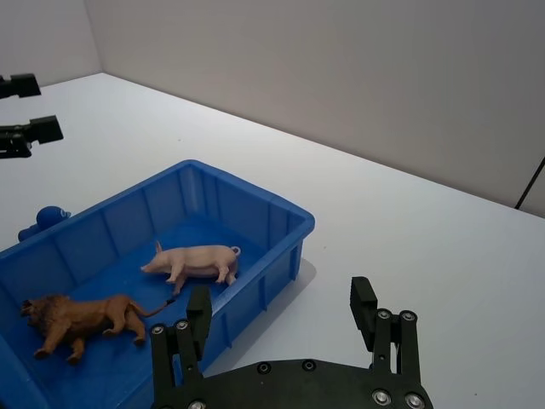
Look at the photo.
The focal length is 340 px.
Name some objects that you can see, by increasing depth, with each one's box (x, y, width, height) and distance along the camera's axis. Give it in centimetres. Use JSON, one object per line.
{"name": "brown lion figurine", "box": [20, 295, 155, 70], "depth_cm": 25.9}
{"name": "pink pig figurine", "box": [141, 241, 100, 54], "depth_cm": 31.7}
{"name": "blue plastic bin", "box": [0, 160, 314, 249], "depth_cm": 33.1}
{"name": "blue toy", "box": [18, 206, 54, 36], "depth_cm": 35.2}

